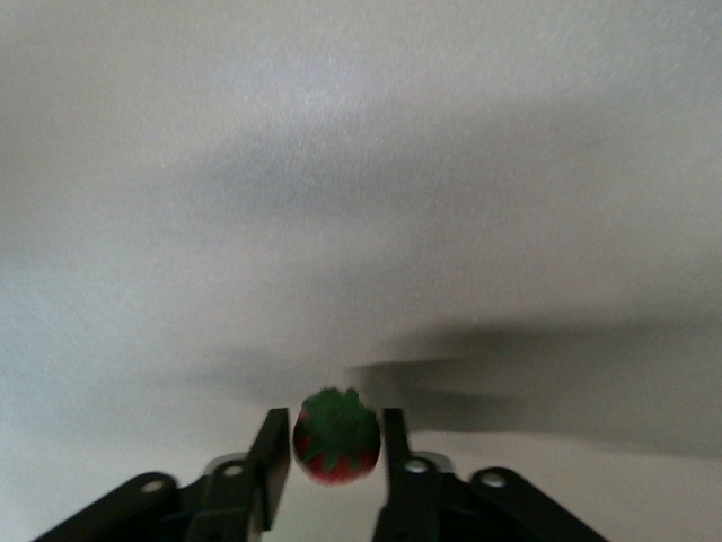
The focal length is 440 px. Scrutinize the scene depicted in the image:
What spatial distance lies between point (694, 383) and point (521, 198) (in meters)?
0.078

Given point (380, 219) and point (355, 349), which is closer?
point (380, 219)

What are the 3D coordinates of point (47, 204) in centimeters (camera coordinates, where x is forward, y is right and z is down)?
(19.4, -14.2, -3.0)

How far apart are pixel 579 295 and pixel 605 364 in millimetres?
27

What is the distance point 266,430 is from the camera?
142 mm

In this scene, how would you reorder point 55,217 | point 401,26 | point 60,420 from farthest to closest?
point 60,420, point 55,217, point 401,26

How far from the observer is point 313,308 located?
16.9 centimetres

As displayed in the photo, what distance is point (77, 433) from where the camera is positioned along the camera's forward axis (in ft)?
0.874

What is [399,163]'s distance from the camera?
136 mm

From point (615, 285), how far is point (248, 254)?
0.125 metres

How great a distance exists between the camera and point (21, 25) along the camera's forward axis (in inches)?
6.33

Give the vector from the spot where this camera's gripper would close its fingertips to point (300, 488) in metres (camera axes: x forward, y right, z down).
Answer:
(0.048, -0.020, 0.045)

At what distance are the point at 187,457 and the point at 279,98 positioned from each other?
199 mm

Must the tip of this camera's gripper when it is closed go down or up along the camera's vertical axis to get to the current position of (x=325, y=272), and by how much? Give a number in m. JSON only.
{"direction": "up", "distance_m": 0.060}

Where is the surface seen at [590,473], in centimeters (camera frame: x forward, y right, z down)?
(15.8, 8.3, 7.3)

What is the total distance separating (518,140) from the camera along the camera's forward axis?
0.394 feet

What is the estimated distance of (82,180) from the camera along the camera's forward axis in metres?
0.180

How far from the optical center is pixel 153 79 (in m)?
0.151

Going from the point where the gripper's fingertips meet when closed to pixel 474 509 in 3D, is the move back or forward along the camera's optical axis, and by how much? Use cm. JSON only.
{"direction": "back", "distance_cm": 5.9}

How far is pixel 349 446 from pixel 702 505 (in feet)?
0.398

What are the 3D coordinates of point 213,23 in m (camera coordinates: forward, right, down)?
(0.136, -0.047, -0.078)

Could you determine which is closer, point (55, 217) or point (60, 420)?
point (55, 217)

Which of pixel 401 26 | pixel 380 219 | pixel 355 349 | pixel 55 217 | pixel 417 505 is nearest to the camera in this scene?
pixel 417 505

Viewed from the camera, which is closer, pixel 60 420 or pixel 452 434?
pixel 452 434

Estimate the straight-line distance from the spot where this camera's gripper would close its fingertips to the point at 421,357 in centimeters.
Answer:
4.3

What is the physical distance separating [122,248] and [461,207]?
14.5 centimetres

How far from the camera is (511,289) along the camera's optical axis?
140 mm
